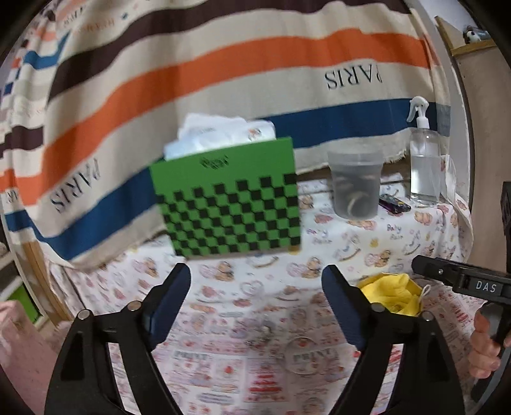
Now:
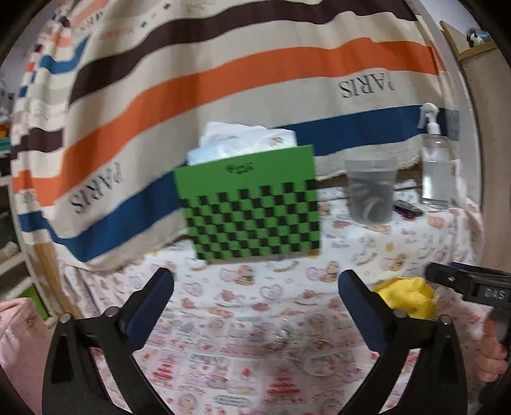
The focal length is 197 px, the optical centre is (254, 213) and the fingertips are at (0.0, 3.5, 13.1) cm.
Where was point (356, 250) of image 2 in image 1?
[339, 246]
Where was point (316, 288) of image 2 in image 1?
[298, 284]
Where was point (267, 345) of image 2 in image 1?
[249, 342]
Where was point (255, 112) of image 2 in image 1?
[236, 103]
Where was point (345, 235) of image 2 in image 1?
[328, 230]
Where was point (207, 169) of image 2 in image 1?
[182, 164]
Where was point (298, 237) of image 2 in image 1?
[276, 233]
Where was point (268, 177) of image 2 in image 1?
[245, 171]
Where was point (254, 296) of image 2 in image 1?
[234, 292]
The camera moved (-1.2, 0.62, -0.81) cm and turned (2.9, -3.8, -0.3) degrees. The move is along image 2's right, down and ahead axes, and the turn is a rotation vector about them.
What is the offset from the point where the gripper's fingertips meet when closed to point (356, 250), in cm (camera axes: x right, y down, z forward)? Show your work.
Match in image 1: (339, 246)
Lens distortion: too large to triangulate
Depth by eye: about 26.3 cm
Right of the camera: about 15.3 cm
Down from the camera: about 5.7 cm
Offset = (right, down, depth) - fingertips = (15.3, 5.7, 26.3) - (0.0, 3.5, 13.1) = (15.3, 2.2, 13.2) cm
Would the fingertips close on that exact spot? no
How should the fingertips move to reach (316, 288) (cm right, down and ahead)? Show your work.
Match in image 1: (298, 284)
Lens distortion: small
With the camera's turn undone = (298, 284) rotated by (-2.9, 3.8, 0.3) degrees = (313, 297)
Shift in y = 297 - 288 = 9 px, too small to triangulate
Depth by eye: about 28.2 cm
Right of the camera: about 9.8 cm
Down from the camera: about 11.9 cm
Offset = (right, down, depth) - fingertips = (9.8, 11.9, 28.2) - (0.0, 3.5, 13.1) = (9.8, 8.4, 15.1) cm
Would the fingertips close on that exact spot? no
